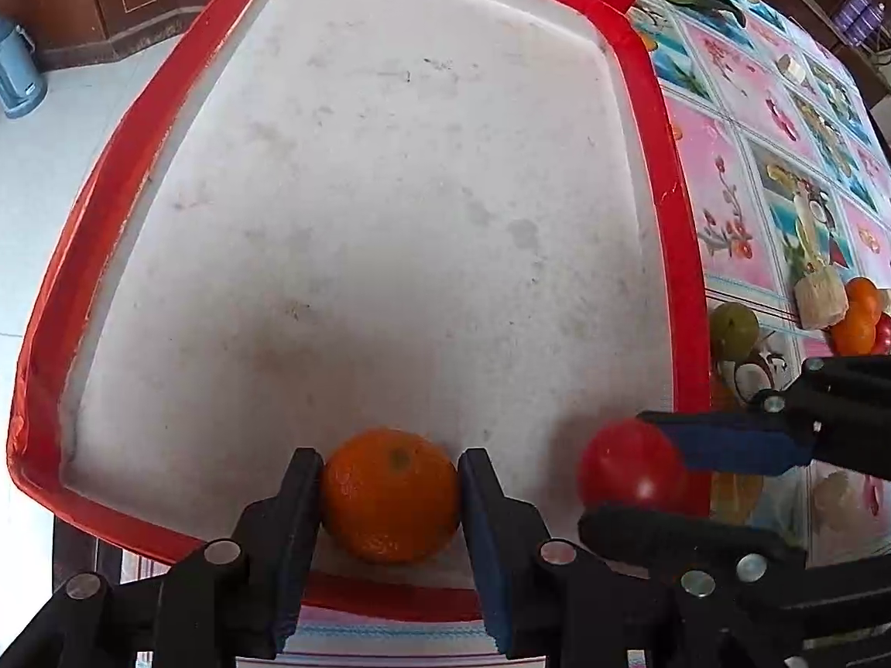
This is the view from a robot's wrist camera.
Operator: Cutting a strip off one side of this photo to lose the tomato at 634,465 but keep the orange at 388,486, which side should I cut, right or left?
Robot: right
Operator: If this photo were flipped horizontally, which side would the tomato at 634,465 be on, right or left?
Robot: left
